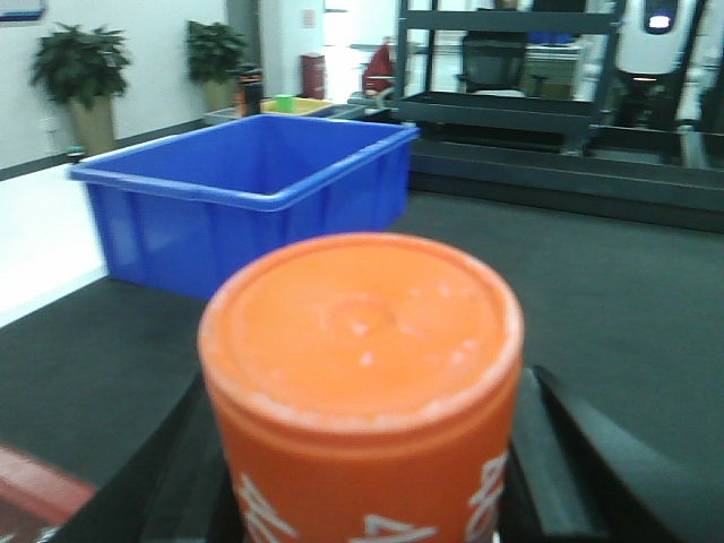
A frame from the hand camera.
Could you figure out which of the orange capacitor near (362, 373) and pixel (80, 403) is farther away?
pixel (80, 403)
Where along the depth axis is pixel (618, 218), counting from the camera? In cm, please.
105
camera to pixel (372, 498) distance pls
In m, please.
0.08
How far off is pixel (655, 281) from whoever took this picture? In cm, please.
82
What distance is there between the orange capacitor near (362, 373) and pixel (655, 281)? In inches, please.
34
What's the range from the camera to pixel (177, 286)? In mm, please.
763
